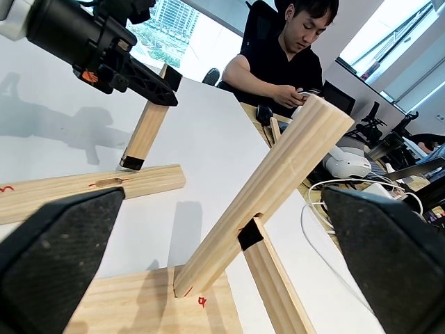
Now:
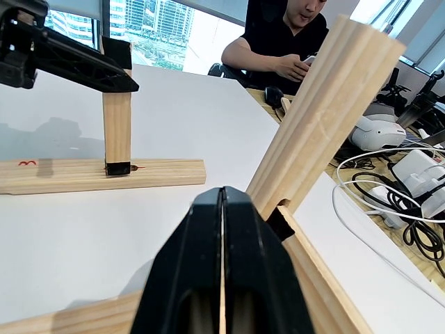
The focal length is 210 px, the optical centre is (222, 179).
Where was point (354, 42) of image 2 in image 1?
[319, 117]
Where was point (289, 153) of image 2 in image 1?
[267, 180]
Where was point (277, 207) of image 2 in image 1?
[253, 217]
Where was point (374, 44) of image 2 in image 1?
[331, 120]
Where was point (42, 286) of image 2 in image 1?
hidden
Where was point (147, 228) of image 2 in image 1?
[137, 221]
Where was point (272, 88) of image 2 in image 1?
[264, 106]
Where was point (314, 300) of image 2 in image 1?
[270, 289]
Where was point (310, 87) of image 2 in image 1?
[287, 138]
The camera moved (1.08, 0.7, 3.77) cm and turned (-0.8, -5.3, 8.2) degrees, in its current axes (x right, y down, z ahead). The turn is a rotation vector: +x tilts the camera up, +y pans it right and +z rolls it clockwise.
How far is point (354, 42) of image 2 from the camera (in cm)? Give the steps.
Match in image 1: (319, 117)
Lens distortion: small
Corrected for the turn = (319, 117) rotated by (0.8, 5.3, -8.2) degrees = (333, 95)
Disparity in y = 95 - 42 = 53 px
Pixels from centre = 95 - 179 = -84 px
Depth = (focal length * move down - pixels from centre * move ahead) / disparity = (210 * 0.7 - (-84) * 3.77) / 53 = (147 - (-316.68)) / 53 = 463.68 / 53 = 8.7 cm
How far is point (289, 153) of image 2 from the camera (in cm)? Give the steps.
Match in image 1: (267, 180)
Lens distortion: small
Corrected for the turn = (267, 180) rotated by (0.8, 5.3, -8.2) degrees = (287, 169)
Disparity in y = 169 - 153 = 16 px
Pixels from centre = 169 - 179 = -10 px
Depth = (focal length * move down - pixels from centre * move ahead) / disparity = (210 * 0.7 - (-10) * 3.77) / 16 = (147 - (-37.7)) / 16 = 184.7 / 16 = 11.5 cm
